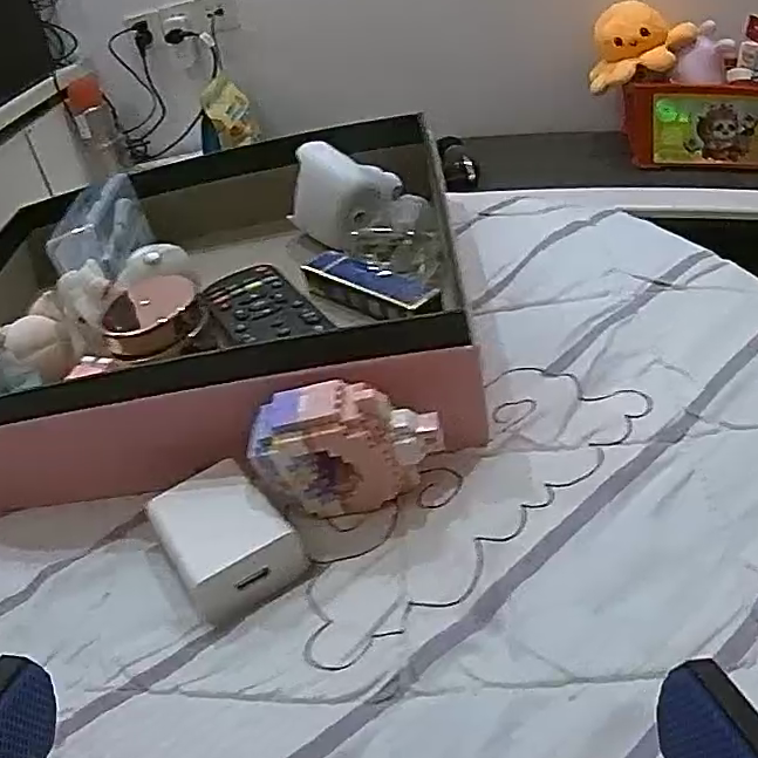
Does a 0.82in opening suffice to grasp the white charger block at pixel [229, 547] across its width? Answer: No
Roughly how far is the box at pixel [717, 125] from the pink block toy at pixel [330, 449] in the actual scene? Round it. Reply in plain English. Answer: The distance of the box at pixel [717, 125] from the pink block toy at pixel [330, 449] is about 45in.
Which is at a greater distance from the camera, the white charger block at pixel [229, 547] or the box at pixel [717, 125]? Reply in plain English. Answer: Of the white charger block at pixel [229, 547] and the box at pixel [717, 125], the more distant from the viewpoint is the box.
